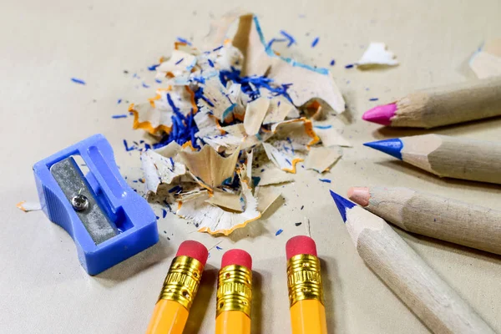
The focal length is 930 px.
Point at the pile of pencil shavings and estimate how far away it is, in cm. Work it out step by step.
Pixel: (235, 125)
Opposite edges: (159, 200), (296, 63)
Span in the image = √((296 - 159)² + (200 - 63)²) = 194 px
True span ≈ 4.6 cm
Depth = focal length · true span / span in the image = 930 · 4.6 / 194 = 22.1 cm
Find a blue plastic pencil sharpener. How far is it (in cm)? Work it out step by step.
Pixel: (95, 204)
Opposite edges: (57, 153), (132, 255)
Span in the image = √((132 - 57)² + (255 - 153)²) = 127 px
True span ≈ 2.7 cm
Depth = focal length · true span / span in the image = 930 · 2.7 / 127 = 19.8 cm
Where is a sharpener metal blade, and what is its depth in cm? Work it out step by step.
Pixel: (83, 188)
Opposite edges: (59, 161), (108, 239)
Span in the image = √((108 - 59)² + (239 - 161)²) = 92 px
True span ≈ 2.0 cm
Depth = focal length · true span / span in the image = 930 · 2.0 / 92 = 20.2 cm
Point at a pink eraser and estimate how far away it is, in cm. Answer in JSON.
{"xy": [301, 246], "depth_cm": 19.5}
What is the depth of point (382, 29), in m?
0.26
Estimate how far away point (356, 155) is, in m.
0.22
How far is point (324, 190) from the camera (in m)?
0.21
